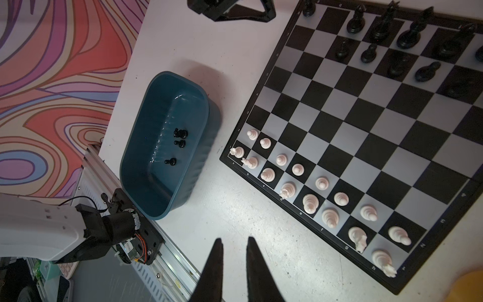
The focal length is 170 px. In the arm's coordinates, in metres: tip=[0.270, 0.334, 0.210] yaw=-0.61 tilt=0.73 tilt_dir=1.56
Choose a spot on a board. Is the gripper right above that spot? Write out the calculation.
Board: pixel (376, 131)
Going straight down, the gripper lands at: (285, 199)
Offset right in the picture ≈ 0.114 m
Offset up in the picture ≈ 0.085 m
Picture right, in the arm's axes = (cos(yaw), sin(yaw)) = (cos(-0.61), sin(-0.61)) = (0.820, -0.573)
Picture up, in the arm's axes = (-sin(yaw), cos(yaw)) = (0.573, 0.820)
Move = offset right * picture right + offset up * picture up = 0.114 * (0.820, -0.573) + 0.085 * (0.573, 0.820) = (0.142, 0.004) m
New position = tip + move = (0.270, 0.334) + (0.142, 0.004) = (0.412, 0.338) m
Length of the move = sqrt(0.142^2 + 0.004^2) = 0.142 m
Lined up (within 0.02 m)? 0.142 >= 0.02, so no
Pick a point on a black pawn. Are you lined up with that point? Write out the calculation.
Black pawn: pixel (369, 53)
Going straight down, the gripper lands at: (285, 199)
Offset right in the picture ≈ 0.111 m
Offset up in the picture ≈ 0.174 m
Picture right, in the arm's axes = (cos(yaw), sin(yaw)) = (cos(-0.61), sin(-0.61)) = (0.820, -0.573)
Picture up, in the arm's axes = (-sin(yaw), cos(yaw)) = (0.573, 0.820)
Move = offset right * picture right + offset up * picture up = 0.111 * (0.820, -0.573) + 0.174 * (0.573, 0.820) = (0.191, 0.079) m
New position = tip + move = (0.270, 0.334) + (0.191, 0.079) = (0.461, 0.413) m
Length of the move = sqrt(0.191^2 + 0.079^2) = 0.207 m
Lined up (within 0.02 m)? 0.207 >= 0.02, so no
